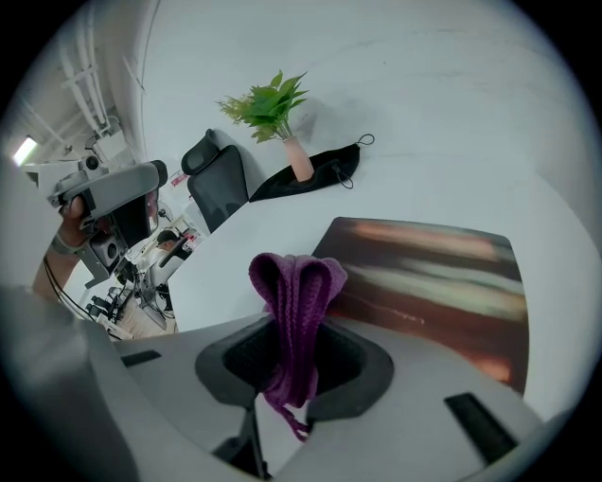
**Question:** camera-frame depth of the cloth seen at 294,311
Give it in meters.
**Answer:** 0.082

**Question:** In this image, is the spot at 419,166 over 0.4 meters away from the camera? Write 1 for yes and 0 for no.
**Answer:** 0

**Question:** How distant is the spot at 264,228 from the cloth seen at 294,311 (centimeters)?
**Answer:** 23.4

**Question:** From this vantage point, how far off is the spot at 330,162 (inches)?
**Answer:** 11.6

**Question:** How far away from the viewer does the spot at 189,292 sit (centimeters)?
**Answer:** 24.0

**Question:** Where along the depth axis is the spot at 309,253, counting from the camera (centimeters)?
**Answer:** 19.0

